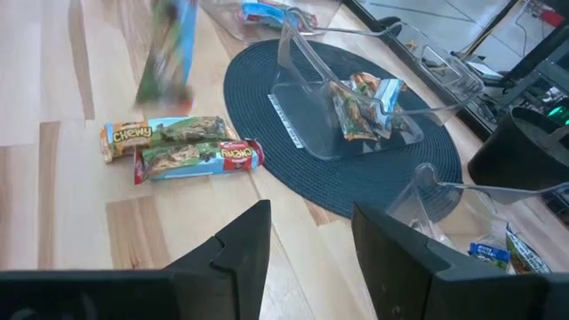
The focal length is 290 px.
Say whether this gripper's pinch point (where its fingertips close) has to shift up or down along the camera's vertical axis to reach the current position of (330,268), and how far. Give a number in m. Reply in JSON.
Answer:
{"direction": "down", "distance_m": 0.079}

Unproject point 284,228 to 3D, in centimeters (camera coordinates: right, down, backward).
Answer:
(-0.1, 6.4, -27.8)

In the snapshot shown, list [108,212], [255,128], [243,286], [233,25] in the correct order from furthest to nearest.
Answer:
[233,25] → [255,128] → [108,212] → [243,286]

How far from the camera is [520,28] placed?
10.233 feet

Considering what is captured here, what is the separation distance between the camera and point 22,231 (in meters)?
0.21

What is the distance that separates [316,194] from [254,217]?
0.23m

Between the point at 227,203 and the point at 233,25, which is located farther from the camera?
the point at 233,25

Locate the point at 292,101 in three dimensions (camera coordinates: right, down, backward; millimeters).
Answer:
(11, -85, -407)

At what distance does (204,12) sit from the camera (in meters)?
0.50

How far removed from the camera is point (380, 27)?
26.75 inches

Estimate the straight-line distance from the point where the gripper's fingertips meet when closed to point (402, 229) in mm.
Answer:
37

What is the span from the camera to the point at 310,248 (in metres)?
0.27

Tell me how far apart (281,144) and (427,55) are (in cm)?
30.2

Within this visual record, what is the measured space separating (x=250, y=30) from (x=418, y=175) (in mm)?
399

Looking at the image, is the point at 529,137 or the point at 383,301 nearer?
the point at 383,301

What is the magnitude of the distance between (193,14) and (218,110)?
0.16 meters

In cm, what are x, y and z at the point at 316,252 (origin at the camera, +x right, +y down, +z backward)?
(2.9, 8.5, -27.2)

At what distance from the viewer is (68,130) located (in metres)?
0.27

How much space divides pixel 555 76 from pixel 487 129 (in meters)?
2.76

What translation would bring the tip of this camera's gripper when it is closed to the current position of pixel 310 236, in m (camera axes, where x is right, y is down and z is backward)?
(0.014, 0.054, -0.172)

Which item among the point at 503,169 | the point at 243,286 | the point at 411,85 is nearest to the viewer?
the point at 243,286

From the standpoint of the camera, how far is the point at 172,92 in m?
0.19

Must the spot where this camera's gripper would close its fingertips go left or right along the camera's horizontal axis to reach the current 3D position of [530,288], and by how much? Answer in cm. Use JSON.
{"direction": "right", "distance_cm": 2.1}

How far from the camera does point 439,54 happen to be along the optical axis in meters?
0.44

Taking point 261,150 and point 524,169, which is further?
point 524,169

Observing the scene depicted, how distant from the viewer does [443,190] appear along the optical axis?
391 millimetres

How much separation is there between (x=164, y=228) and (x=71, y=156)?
11.0 centimetres
